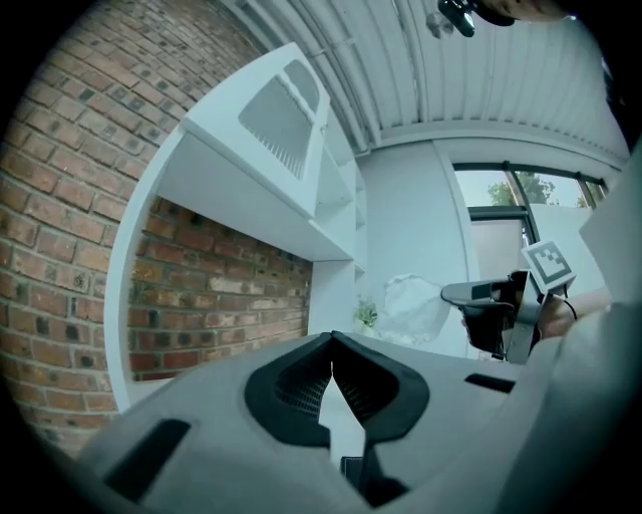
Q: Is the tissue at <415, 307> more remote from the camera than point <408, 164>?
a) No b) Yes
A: a
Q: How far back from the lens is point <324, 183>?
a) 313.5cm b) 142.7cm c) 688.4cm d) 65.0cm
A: d
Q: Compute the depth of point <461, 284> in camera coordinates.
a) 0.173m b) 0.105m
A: a
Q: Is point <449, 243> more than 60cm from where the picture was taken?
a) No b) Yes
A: b
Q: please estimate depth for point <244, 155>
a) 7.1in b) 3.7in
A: a
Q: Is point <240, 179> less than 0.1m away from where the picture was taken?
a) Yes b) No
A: b
